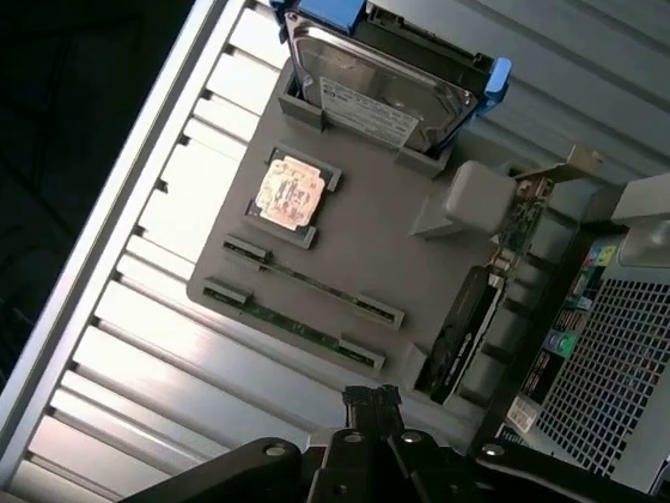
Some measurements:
Q1. Find the distance between the processor chip and the camera. (in cm) Roughly is fine.
A1. 35 centimetres

Q2. Order pixel (428,79) and the metal bracket at (467,325) by distance to the camera: which is closest?
A2. Pixel (428,79)

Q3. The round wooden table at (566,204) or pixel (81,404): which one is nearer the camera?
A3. I don't see a round wooden table.

Q4. What distance is there between the hard drive at (378,85) and pixel (97,441) in cm? Roughly is fine.
A4. 34 centimetres

